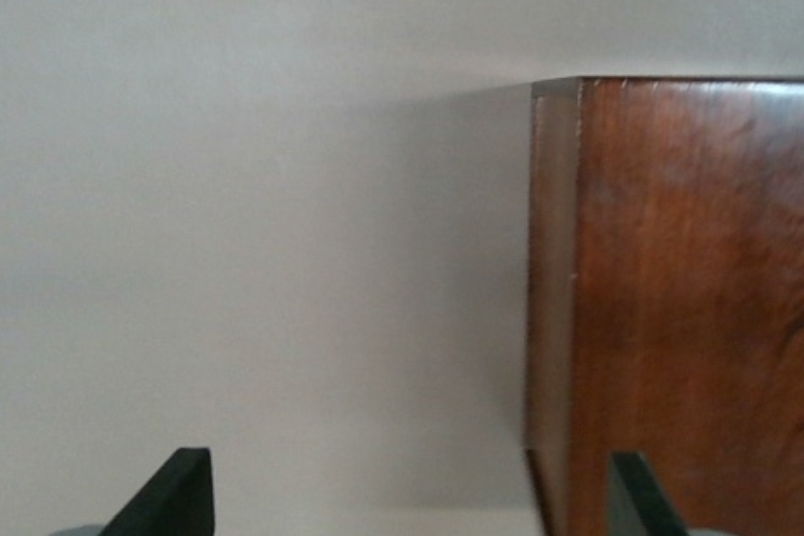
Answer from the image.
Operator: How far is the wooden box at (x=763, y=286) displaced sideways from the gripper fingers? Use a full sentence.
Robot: With respect to the gripper tips, the lateral displacement of the wooden box at (x=763, y=286) is 7.6 inches to the right.
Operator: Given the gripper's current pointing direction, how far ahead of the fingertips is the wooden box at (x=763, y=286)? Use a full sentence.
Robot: The approach depth from the fingertips to the wooden box at (x=763, y=286) is about 9.1 inches.
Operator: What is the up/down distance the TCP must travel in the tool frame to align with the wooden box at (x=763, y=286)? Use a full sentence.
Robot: In the gripper frame, the vertical correction needed to align with the wooden box at (x=763, y=286) is 0.4 inches up.
